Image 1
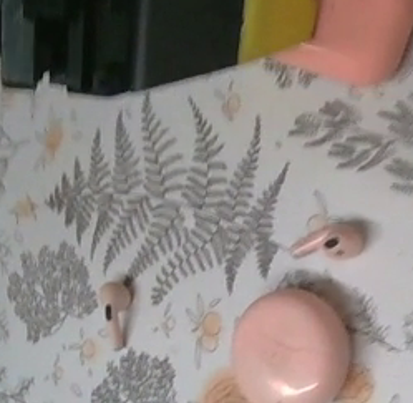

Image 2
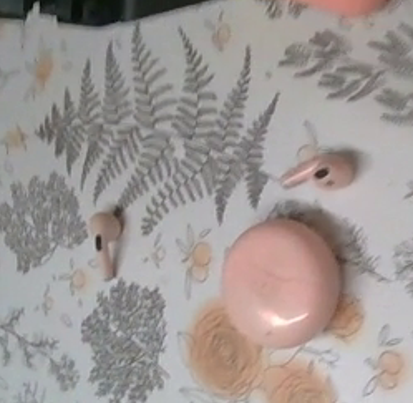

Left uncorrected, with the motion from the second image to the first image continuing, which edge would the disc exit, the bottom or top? bottom
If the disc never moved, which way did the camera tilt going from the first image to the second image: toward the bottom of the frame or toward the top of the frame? toward the bottom of the frame
